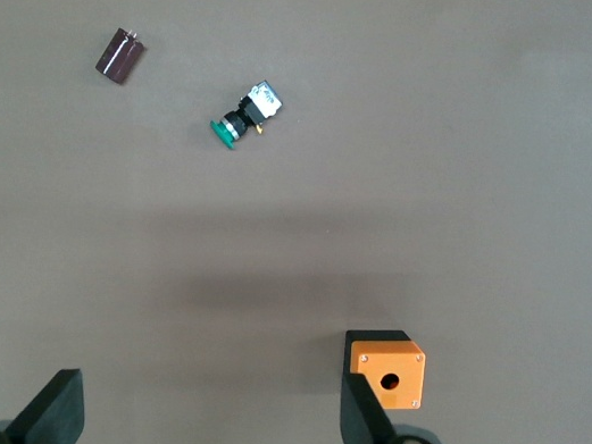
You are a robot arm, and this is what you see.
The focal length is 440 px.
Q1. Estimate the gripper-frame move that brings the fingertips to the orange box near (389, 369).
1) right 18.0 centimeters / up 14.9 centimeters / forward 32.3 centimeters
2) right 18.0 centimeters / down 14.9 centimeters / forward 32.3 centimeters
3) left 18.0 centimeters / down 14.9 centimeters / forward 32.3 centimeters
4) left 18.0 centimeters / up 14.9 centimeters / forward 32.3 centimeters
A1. 2

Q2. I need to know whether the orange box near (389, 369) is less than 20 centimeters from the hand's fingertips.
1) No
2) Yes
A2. 1

